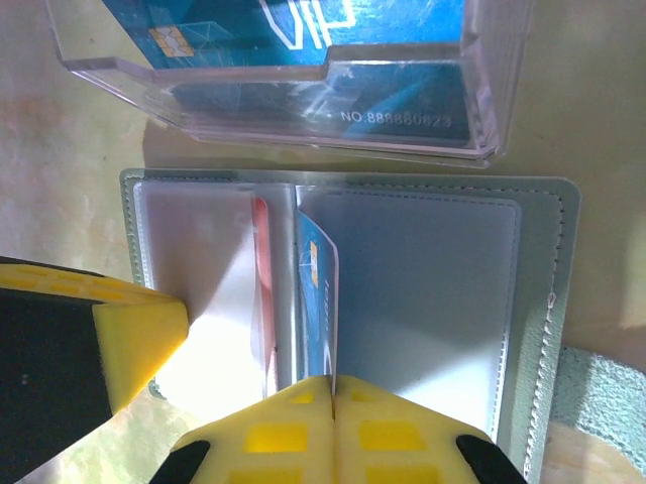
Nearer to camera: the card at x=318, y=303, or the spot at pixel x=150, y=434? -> the card at x=318, y=303
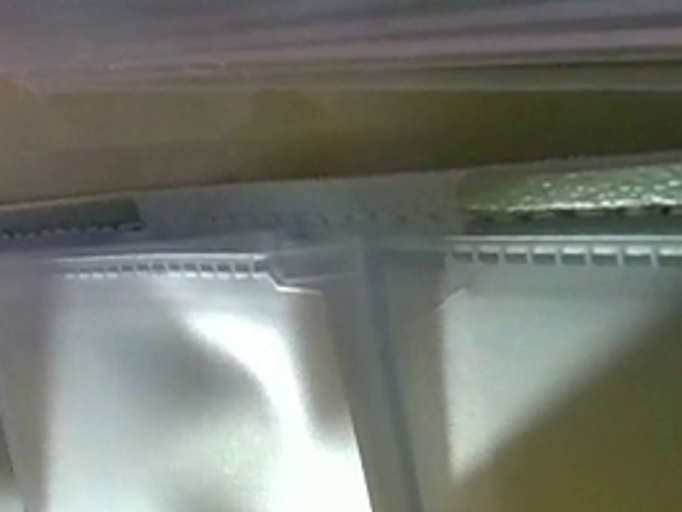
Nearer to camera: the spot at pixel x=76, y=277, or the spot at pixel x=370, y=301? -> the spot at pixel x=370, y=301
